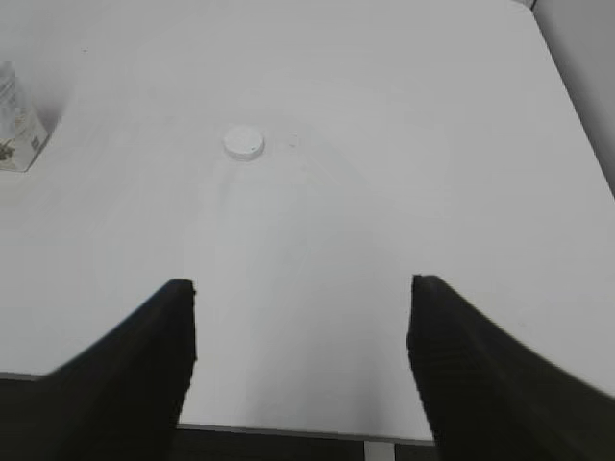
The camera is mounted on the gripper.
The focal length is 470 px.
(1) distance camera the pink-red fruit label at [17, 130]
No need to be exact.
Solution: Its depth is about 42 centimetres.
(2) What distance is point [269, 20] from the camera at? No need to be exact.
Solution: 61 centimetres.
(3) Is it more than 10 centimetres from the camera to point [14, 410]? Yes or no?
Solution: No.
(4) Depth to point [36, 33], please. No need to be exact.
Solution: The depth is 56 centimetres.
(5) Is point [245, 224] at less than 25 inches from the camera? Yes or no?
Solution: Yes.
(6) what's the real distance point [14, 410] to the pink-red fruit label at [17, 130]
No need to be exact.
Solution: approx 42 centimetres
